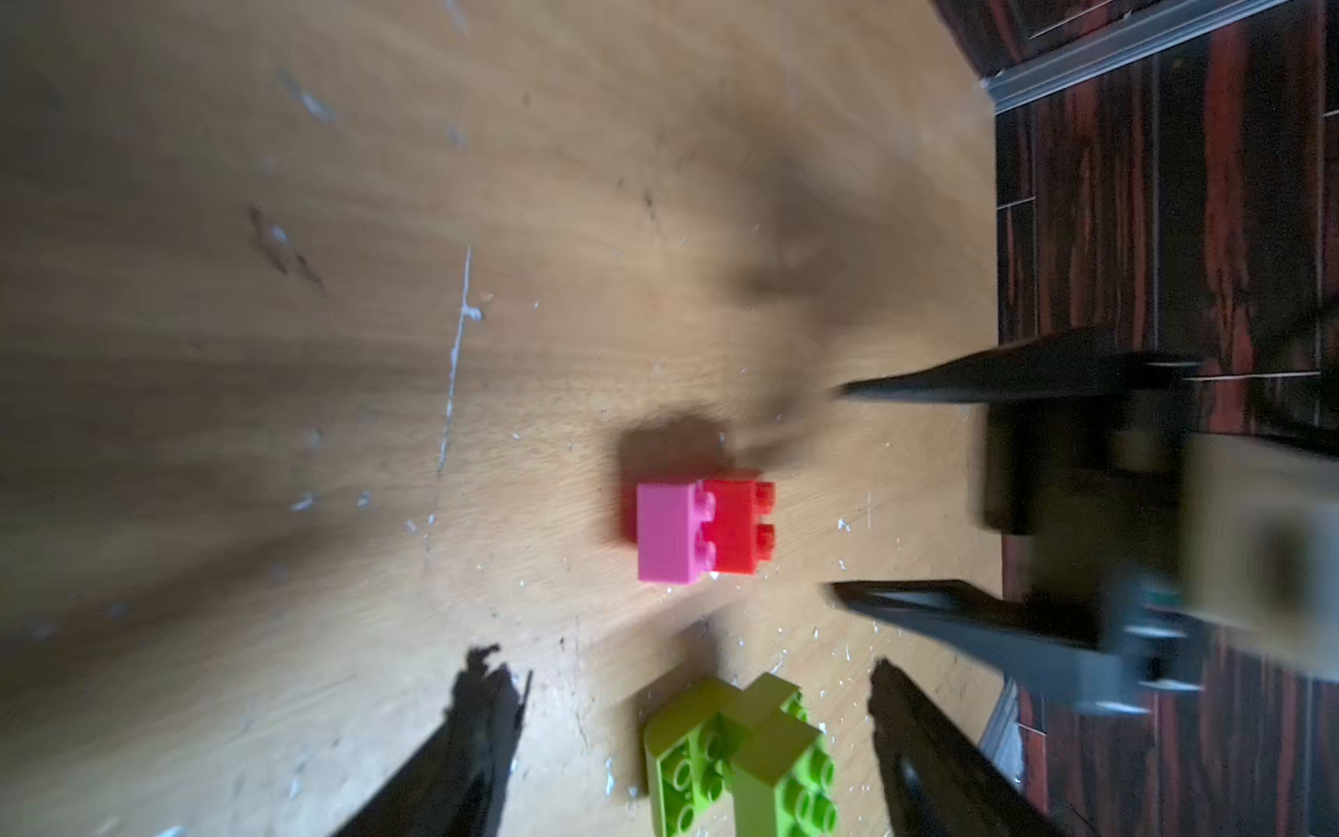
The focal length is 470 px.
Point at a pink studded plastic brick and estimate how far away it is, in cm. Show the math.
Position in the image: (676, 553)
Edges: (675, 484), (675, 583)
Size in the image = 583 - 484 = 99 px
Real size: about 3.3 cm
Distance from the camera = focal length * real size / size in the image = 470 * 3.3 / 99 = 15.7 cm
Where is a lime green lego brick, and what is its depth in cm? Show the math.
Position in the image: (783, 765)
Edges: (734, 775), (834, 771)
Size in the image = sqrt((834 - 734)^2 + (775 - 771)^2) = 100 px
Real size: about 3.6 cm
Distance from the camera = focal length * real size / size in the image = 470 * 3.6 / 100 = 16.9 cm
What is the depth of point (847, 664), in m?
0.305
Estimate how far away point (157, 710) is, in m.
0.095
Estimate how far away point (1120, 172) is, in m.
0.558
